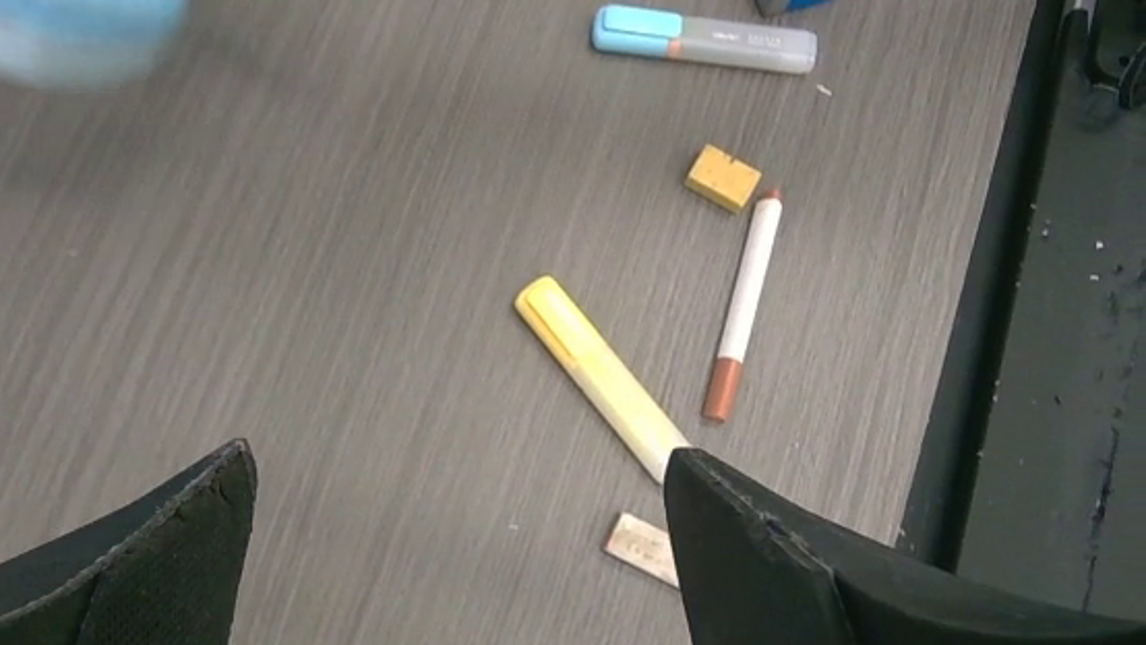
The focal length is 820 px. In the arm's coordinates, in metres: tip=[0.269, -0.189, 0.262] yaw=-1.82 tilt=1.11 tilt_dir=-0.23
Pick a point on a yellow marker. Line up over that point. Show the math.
Yellow marker: pixel (563, 329)
Spot straight below the gripper: (496, 518)
Gap right in the image ≈ 0.034 m
Gap up in the image ≈ 0.089 m
Image right, in the arm's axes = (cos(yaw), sin(yaw)) = (cos(-1.82), sin(-1.82)) = (-0.247, -0.969)
Image up, in the arm's axes = (-sin(yaw), cos(yaw)) = (0.969, -0.247)
Move = gap right × image right + gap up × image up = 0.034 × (-0.247, -0.969) + 0.089 × (0.969, -0.247) = (0.078, -0.055) m
Goal = tip + move = (0.269, -0.189) + (0.078, -0.055) = (0.347, -0.244) m
Length of the move = √(0.078² + (-0.055)²) = 0.095 m
Lined up before moving (within 0.02 m)? 0.095 ≥ 0.02, so no
